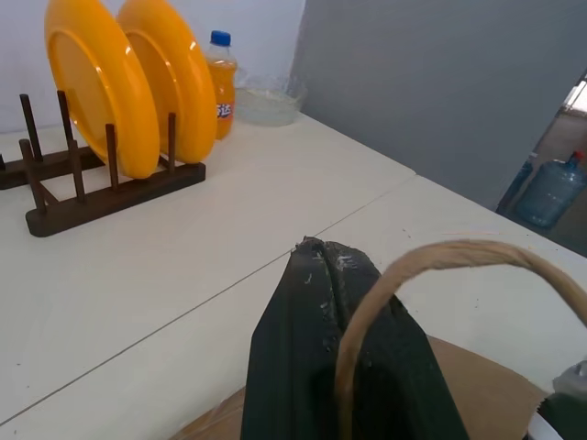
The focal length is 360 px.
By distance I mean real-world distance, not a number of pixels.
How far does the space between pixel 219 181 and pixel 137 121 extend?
0.518ft

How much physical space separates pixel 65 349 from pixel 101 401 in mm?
50

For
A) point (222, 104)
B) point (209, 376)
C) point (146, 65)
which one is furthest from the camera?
point (222, 104)

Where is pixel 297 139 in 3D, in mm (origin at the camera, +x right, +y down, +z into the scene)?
(8, -144, 628)

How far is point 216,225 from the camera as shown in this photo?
39.7 centimetres

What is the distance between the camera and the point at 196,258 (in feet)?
1.160

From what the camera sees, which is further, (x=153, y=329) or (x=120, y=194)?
(x=120, y=194)

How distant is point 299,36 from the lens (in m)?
0.732

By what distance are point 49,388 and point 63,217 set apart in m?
0.162

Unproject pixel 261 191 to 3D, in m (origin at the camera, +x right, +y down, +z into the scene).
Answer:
(-0.040, -0.041, 0.466)

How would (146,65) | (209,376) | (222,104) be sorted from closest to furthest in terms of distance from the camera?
(209,376) < (146,65) < (222,104)

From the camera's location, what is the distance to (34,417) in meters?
0.219

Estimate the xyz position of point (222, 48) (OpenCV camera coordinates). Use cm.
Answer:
(-9.2, -22.7, 46.5)

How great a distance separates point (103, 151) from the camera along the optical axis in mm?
381

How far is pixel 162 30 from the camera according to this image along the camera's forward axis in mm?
330

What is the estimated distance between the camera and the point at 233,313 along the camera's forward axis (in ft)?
1.023

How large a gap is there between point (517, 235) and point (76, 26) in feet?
1.906

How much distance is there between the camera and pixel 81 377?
0.243m

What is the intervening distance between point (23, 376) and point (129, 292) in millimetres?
90

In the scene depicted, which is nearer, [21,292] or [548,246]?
[21,292]

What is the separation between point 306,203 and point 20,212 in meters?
0.308

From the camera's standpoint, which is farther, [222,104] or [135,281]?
[222,104]

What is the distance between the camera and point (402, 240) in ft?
1.472
